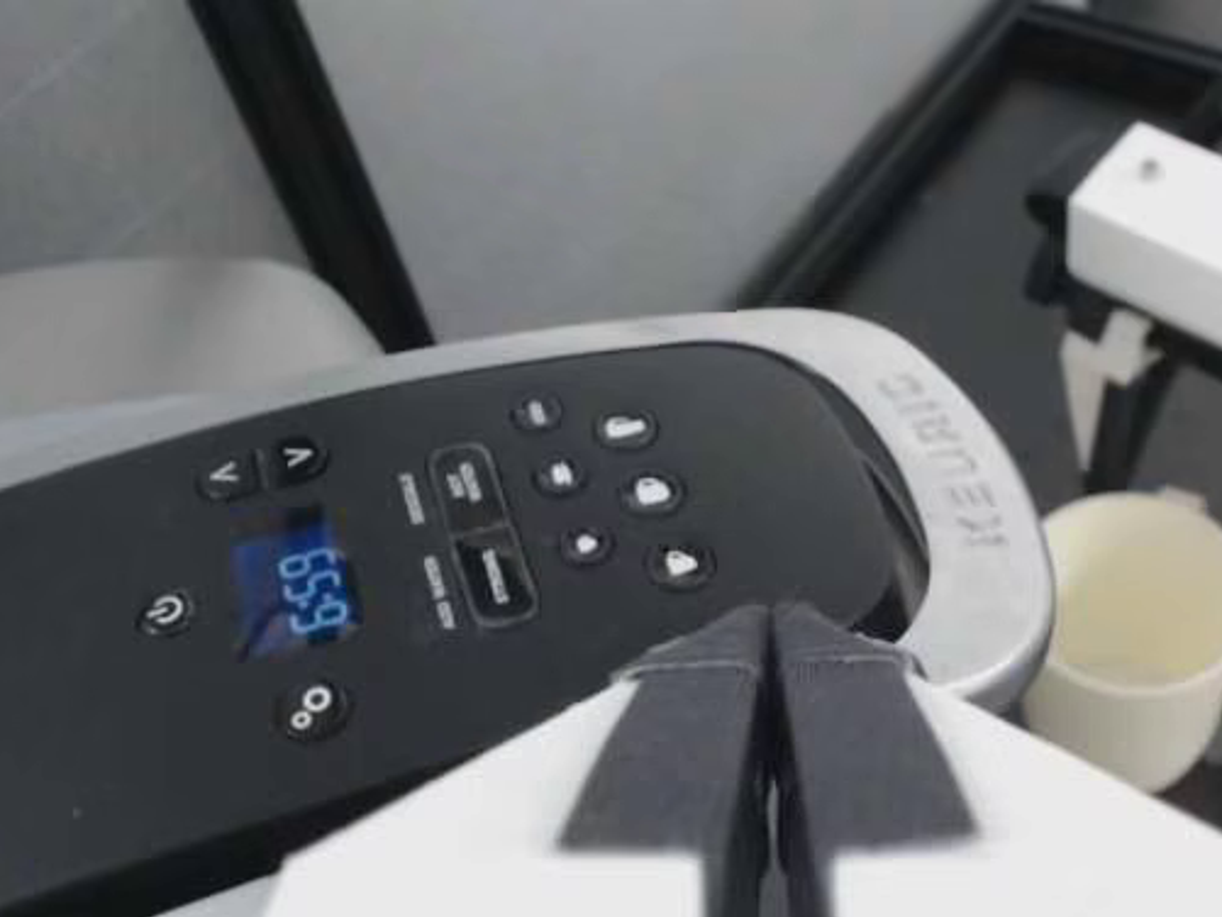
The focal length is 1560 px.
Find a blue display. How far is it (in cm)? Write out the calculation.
Position in the image: (293, 571)
Endpoints: (236, 594), (349, 570)
Span in the image = sqrt((349 - 236)**2 + (594 - 570)**2) = 116 px
Actual span ~ 1.7 cm
Depth = focal length * actual span / span in the image = 1560 * 1.7 / 116 = 22.9 cm
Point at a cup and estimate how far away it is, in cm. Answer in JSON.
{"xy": [1157, 586], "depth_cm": 50.0}
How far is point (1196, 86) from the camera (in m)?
0.673
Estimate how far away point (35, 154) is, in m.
0.376
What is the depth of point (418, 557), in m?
0.245
